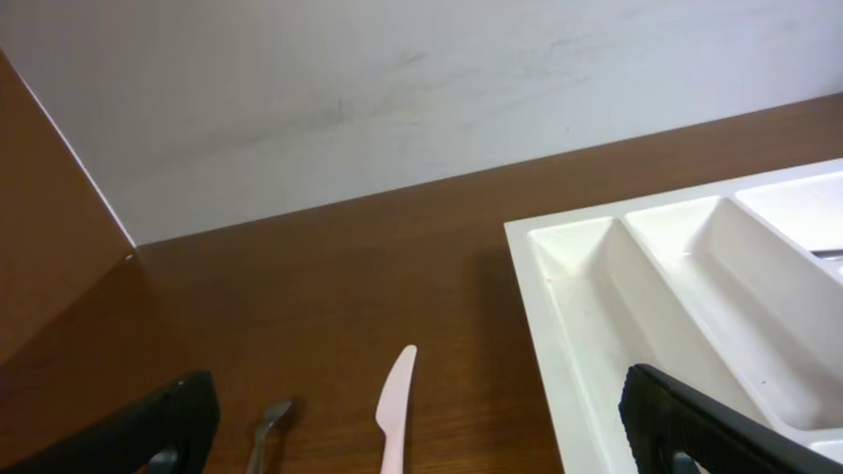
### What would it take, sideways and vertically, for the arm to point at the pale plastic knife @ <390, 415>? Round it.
2 cm left; 16 cm down

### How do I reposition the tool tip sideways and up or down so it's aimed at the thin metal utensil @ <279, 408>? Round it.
10 cm left; 18 cm down

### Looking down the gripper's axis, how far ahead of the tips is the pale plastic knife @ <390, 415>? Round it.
approx. 14 cm

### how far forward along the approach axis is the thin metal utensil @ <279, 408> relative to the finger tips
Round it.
approx. 15 cm

